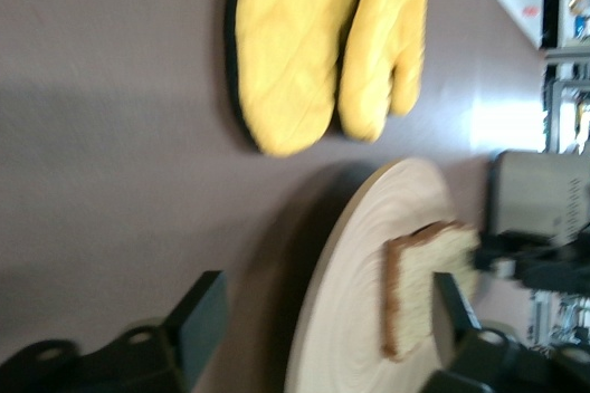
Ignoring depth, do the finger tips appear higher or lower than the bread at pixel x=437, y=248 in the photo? Lower
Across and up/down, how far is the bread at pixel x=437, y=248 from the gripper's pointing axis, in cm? Right by 8.8 cm and down by 6.1 cm
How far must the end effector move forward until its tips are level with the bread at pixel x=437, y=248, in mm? 242 mm
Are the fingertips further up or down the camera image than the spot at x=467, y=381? Up
